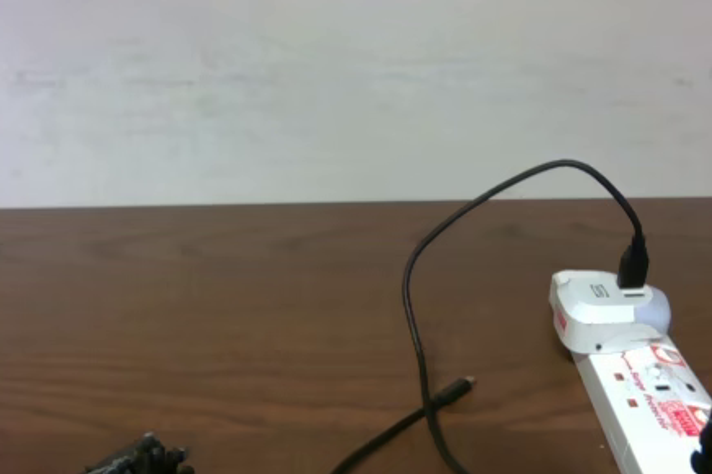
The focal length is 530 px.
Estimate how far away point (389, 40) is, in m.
0.53
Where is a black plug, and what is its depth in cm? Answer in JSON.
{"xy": [634, 268], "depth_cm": 33.9}
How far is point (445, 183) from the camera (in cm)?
60.1
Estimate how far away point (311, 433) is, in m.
0.32
